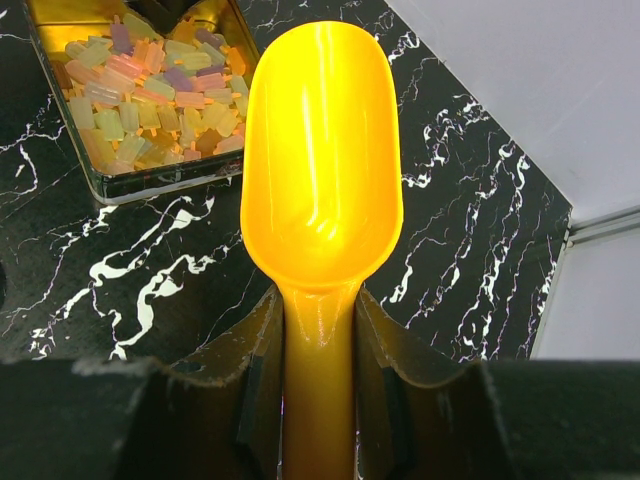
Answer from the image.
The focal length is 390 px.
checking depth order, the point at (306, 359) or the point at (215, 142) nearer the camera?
Weighing the point at (306, 359) against the point at (215, 142) for camera distance, the nearer is the point at (306, 359).
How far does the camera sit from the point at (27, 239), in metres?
From the lens, the point at (27, 239) is about 0.289 meters away.
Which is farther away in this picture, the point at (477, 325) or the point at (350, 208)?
Depth comparison of the point at (477, 325) and the point at (350, 208): the farther is the point at (477, 325).
